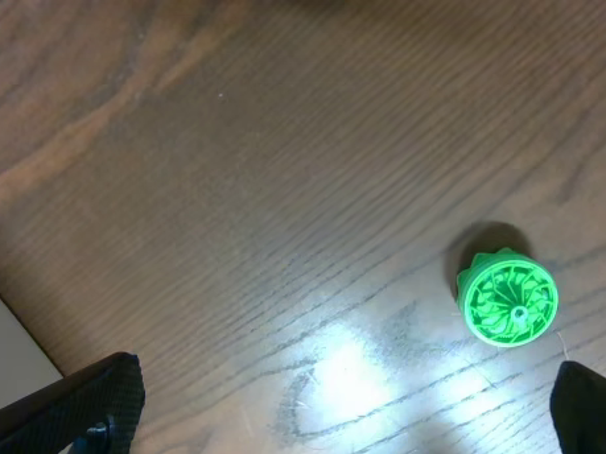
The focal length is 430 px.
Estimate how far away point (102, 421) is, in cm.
8.2
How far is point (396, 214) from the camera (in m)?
0.244
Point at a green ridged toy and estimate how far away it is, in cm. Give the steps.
Pixel: (507, 285)
Edges: (470, 265), (542, 332)
Size in pixels = sqrt((542 - 470)**2 + (332 - 265)**2) = 98 px
Real size ~ 5.3 cm
Distance = focal length * real size / size in pixels = 430 * 5.3 / 98 = 23.3 cm
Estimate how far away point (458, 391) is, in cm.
27.0
